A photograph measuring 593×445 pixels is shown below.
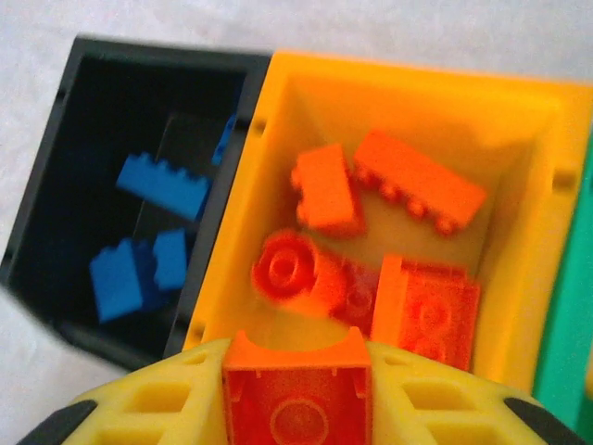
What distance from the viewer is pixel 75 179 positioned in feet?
0.68

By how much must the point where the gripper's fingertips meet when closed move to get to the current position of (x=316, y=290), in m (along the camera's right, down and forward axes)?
(0.009, -0.007, 0.058)

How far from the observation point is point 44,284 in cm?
20.5

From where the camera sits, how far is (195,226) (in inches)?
9.63

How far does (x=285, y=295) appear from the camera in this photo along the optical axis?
151 mm

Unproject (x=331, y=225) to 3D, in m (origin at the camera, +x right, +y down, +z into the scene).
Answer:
(0.017, 0.001, 0.155)

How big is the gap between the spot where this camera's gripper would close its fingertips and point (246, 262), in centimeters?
7.1

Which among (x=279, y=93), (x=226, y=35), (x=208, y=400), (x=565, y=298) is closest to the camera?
(x=208, y=400)

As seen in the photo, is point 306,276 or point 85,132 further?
point 85,132

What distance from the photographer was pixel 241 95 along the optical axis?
0.16 meters

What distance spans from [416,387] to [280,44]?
0.24 meters

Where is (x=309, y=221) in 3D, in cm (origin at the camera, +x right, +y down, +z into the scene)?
(0.7, -0.1, 15.2)

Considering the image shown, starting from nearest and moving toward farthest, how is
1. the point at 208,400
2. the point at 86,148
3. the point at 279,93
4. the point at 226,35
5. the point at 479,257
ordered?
the point at 208,400
the point at 279,93
the point at 479,257
the point at 86,148
the point at 226,35

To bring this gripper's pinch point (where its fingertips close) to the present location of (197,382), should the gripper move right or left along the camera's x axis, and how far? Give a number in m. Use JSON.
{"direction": "left", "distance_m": 0.020}

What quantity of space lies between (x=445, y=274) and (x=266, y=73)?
11.3 centimetres

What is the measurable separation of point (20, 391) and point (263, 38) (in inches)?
12.53

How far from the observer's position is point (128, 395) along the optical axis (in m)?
0.07

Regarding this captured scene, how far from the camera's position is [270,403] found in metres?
0.08

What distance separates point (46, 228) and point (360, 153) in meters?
0.17

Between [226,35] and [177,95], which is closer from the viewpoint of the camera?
[177,95]

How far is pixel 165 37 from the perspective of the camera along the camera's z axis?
0.28m

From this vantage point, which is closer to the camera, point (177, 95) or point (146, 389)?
point (146, 389)

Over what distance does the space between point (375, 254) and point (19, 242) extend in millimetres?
190

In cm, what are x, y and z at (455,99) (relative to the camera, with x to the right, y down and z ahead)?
(6.1, -4.7, 13.6)

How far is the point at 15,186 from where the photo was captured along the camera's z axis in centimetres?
30.8

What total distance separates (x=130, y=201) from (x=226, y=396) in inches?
8.27

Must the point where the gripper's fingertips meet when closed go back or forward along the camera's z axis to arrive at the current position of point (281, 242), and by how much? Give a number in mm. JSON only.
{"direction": "forward", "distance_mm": 66}
